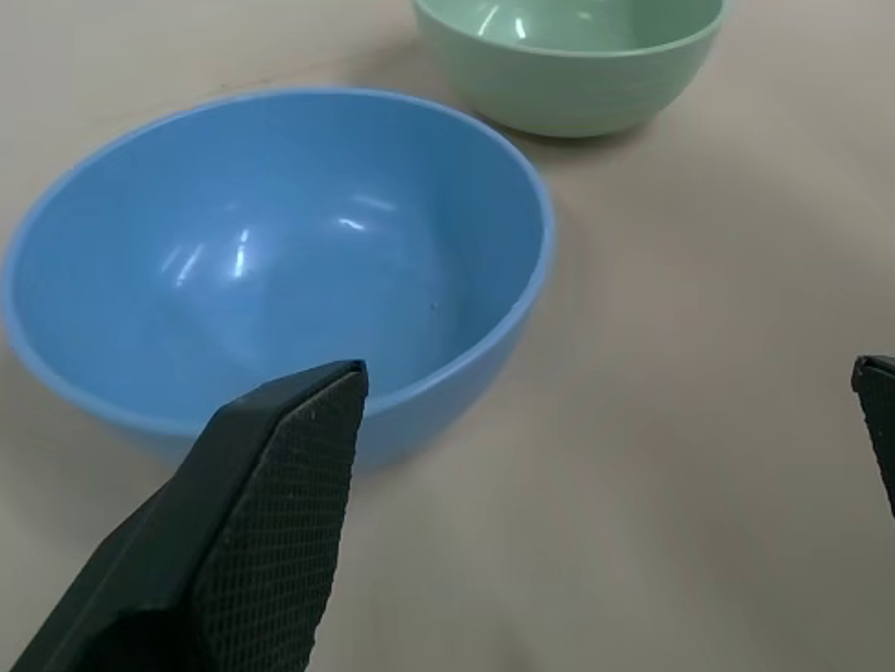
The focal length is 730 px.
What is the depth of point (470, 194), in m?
0.23
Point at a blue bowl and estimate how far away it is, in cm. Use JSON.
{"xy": [269, 253], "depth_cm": 23.6}
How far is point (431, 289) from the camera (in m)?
0.23
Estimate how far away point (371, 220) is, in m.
0.25
